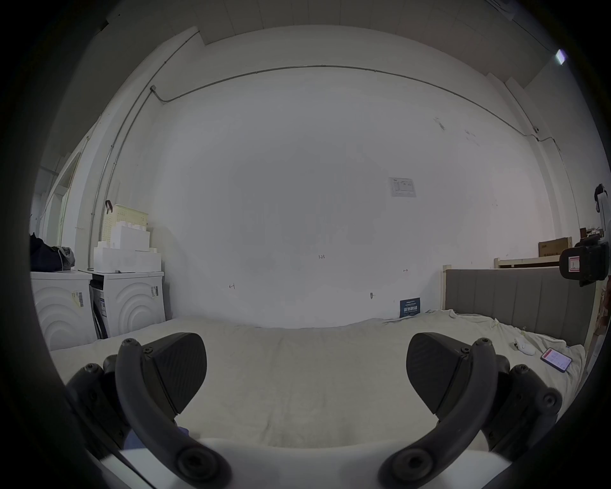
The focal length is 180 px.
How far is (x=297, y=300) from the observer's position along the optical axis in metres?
1.183

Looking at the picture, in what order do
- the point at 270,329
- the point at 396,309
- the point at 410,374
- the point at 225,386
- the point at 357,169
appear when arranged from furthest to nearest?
the point at 357,169 → the point at 396,309 → the point at 270,329 → the point at 225,386 → the point at 410,374

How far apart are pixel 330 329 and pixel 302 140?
4.626ft

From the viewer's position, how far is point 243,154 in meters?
1.321

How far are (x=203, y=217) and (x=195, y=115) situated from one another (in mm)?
1308

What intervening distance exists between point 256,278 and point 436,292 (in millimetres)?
1381

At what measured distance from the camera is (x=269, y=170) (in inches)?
50.93

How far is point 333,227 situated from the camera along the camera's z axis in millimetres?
1230

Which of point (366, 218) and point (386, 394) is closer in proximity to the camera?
point (386, 394)

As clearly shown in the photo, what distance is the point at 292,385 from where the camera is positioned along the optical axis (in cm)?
47.8

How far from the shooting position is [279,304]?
1.184 metres

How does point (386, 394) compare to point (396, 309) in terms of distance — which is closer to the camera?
point (386, 394)

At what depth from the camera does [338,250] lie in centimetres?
121.3

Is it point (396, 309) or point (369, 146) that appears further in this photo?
point (369, 146)

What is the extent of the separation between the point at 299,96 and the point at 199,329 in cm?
211.9

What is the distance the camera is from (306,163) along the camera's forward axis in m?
1.287

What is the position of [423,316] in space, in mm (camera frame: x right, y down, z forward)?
(806, 489, 1010)

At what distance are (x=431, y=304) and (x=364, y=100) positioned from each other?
194.7 cm

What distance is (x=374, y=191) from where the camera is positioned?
1.247 metres

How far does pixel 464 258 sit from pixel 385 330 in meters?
1.017

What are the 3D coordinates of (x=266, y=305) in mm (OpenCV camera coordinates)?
(-273, 420, 1186)

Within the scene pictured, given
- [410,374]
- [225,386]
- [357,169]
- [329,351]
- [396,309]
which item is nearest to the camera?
[410,374]

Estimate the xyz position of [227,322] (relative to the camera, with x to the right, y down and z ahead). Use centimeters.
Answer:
(-56.8, 55.4, 114.8)
